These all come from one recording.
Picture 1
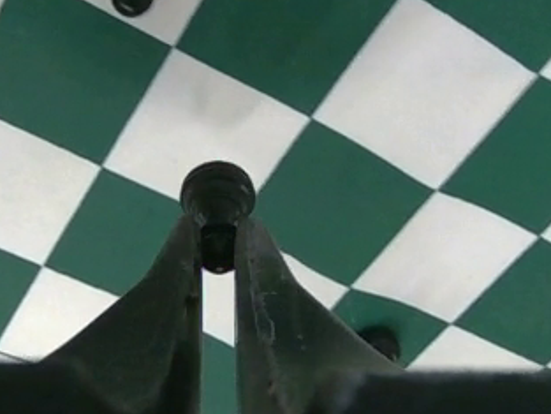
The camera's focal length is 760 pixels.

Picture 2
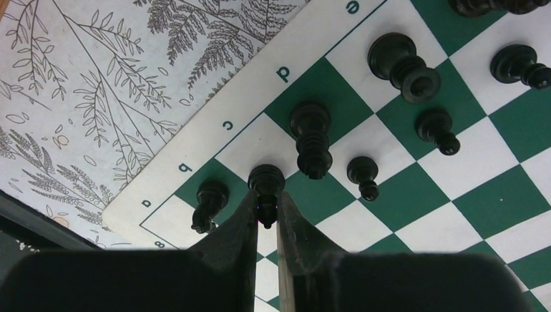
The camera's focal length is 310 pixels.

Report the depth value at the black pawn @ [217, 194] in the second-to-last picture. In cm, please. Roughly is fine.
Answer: 16 centimeters
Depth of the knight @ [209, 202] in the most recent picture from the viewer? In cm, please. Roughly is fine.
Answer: 16 centimeters
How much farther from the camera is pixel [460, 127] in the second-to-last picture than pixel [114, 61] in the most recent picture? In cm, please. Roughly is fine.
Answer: 5 centimeters
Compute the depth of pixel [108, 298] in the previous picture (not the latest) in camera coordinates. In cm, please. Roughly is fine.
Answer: 21 centimeters
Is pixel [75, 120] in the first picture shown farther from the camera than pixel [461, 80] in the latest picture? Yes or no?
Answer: yes
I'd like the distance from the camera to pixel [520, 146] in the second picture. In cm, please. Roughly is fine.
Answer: 15 centimeters
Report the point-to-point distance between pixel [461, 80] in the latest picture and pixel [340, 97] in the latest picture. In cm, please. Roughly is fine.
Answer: 5 centimeters
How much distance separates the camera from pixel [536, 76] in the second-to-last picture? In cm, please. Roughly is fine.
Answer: 18 centimeters
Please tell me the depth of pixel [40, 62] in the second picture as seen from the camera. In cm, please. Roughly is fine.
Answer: 14 centimeters
